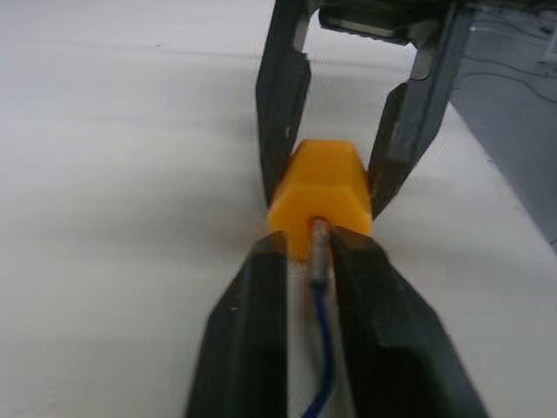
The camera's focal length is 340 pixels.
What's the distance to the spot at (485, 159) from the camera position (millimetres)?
167
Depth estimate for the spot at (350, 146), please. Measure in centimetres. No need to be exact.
12
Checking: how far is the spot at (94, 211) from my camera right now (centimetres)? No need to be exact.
12
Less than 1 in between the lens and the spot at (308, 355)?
No.
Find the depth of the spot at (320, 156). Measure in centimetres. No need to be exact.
12
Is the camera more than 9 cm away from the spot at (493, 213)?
Yes.
